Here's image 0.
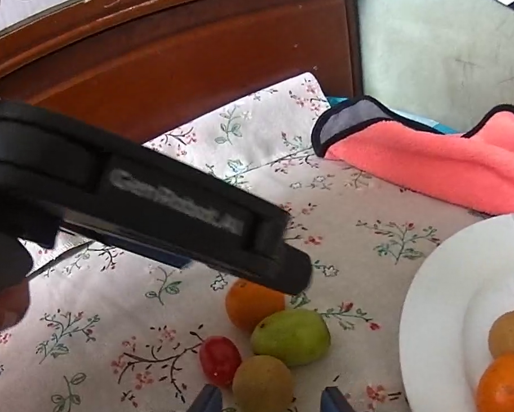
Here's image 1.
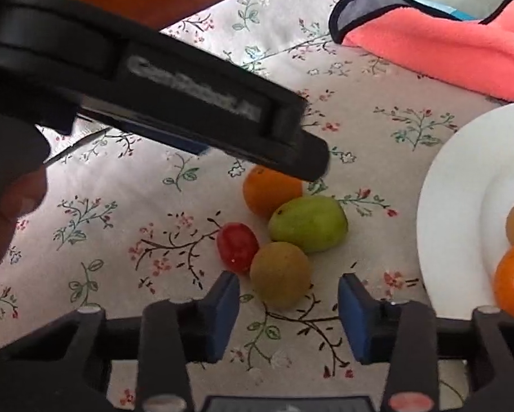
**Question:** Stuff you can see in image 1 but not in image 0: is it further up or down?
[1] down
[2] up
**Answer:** 1

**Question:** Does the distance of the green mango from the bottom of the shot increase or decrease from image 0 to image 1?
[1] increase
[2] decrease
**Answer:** 1

